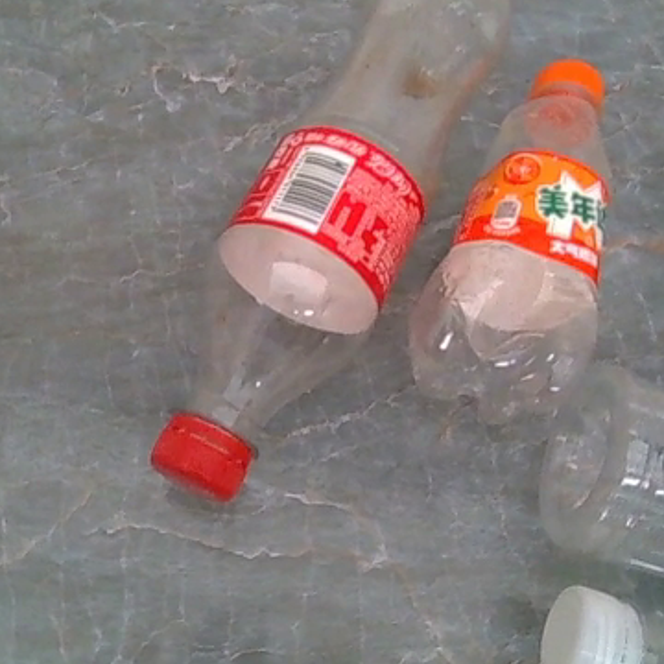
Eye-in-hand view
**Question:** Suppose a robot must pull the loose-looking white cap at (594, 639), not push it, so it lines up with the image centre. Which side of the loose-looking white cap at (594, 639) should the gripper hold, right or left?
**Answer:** left

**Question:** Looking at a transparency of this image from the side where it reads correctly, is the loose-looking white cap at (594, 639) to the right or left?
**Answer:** right

